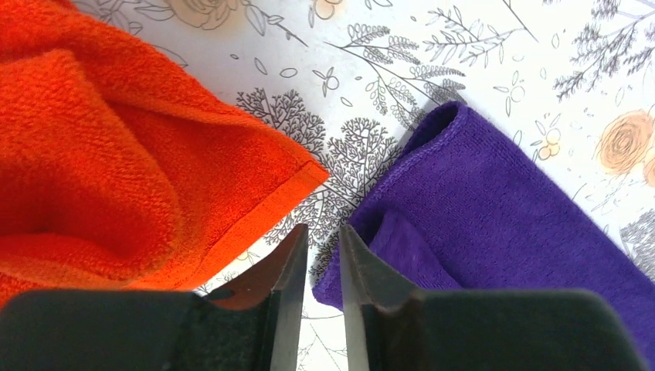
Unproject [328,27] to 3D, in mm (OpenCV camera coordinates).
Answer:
(0, -68, 140)

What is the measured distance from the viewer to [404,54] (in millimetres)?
150

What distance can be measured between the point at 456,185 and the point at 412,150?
0.03 m

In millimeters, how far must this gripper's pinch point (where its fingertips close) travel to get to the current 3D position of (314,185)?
24

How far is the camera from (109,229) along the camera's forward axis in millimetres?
104

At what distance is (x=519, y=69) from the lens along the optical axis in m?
0.16

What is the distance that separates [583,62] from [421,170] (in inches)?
4.04

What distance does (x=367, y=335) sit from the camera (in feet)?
0.17

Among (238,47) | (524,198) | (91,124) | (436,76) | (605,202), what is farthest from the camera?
(605,202)

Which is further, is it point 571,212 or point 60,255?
point 571,212

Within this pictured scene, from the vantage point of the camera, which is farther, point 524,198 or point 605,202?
point 605,202

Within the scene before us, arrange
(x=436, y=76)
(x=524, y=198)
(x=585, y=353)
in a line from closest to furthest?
(x=585, y=353)
(x=436, y=76)
(x=524, y=198)

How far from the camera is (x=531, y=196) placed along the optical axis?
184mm

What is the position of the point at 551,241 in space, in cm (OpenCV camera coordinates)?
(13.6, 3.2, 20.2)

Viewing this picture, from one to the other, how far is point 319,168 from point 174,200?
6.8 cm

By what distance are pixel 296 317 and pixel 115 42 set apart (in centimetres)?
10.5

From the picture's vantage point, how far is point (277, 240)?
0.17 metres

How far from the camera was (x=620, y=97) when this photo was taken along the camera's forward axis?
0.594 feet

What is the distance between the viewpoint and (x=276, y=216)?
16.3 cm

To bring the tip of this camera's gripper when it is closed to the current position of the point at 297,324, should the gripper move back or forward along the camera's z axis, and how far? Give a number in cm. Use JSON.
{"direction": "back", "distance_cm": 4.0}

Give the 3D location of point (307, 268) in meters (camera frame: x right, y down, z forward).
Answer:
(-0.012, 0.044, 0.183)

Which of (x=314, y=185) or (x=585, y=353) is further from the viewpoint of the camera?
(x=314, y=185)

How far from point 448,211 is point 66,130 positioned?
6.49 inches

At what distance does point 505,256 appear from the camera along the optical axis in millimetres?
199

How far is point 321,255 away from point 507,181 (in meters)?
0.11

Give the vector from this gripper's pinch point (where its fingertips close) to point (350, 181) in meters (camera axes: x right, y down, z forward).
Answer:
(0.013, -0.023, 0.019)

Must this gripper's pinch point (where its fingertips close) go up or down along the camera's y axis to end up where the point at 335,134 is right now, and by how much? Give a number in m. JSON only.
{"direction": "up", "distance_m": 0.046}
